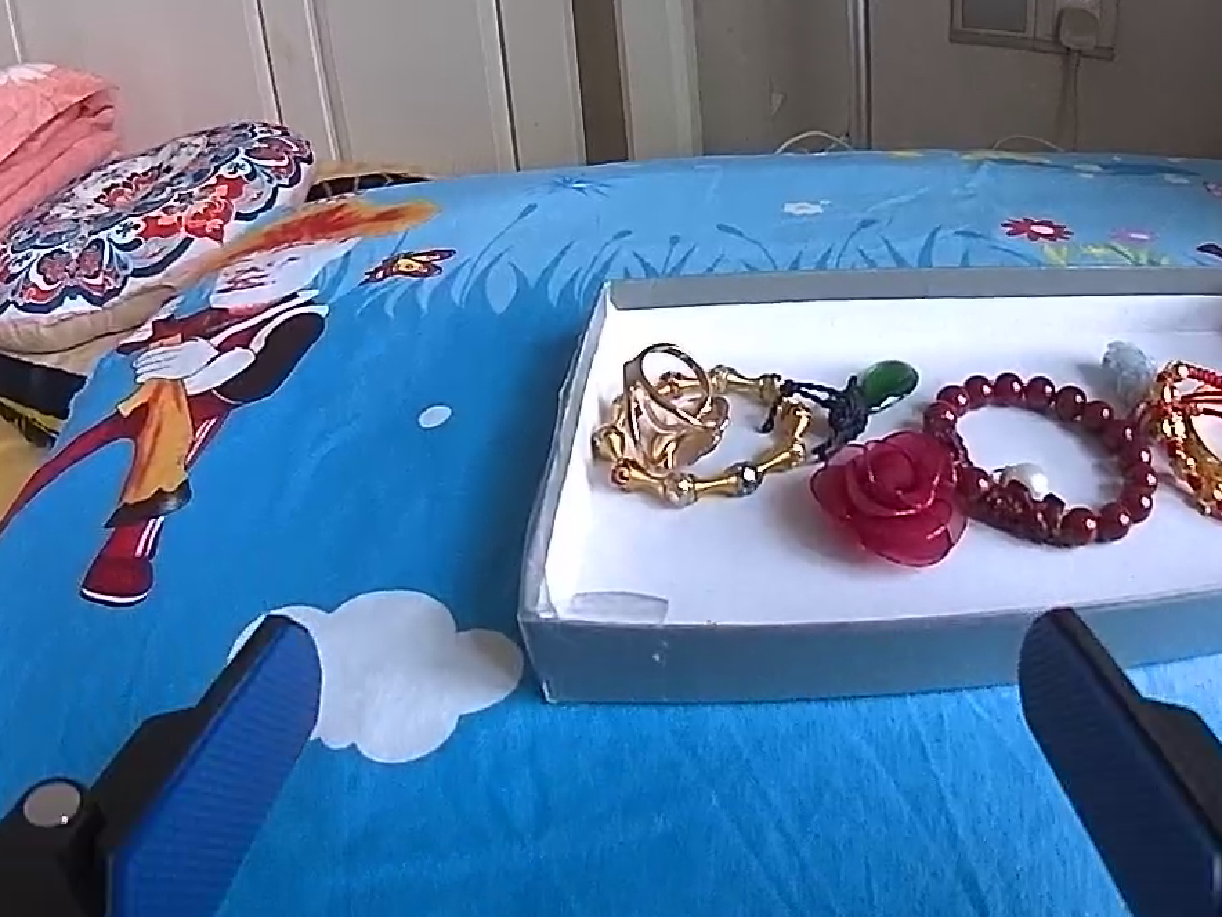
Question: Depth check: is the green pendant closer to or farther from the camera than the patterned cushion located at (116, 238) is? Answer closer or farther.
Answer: closer

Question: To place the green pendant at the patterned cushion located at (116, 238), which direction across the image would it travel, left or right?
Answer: left

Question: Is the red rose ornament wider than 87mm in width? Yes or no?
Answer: no

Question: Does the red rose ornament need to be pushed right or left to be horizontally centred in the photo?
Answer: left

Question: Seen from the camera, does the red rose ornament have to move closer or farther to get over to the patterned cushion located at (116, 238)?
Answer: farther

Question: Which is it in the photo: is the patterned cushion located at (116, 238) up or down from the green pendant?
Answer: up

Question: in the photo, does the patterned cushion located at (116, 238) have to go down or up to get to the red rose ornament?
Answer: down

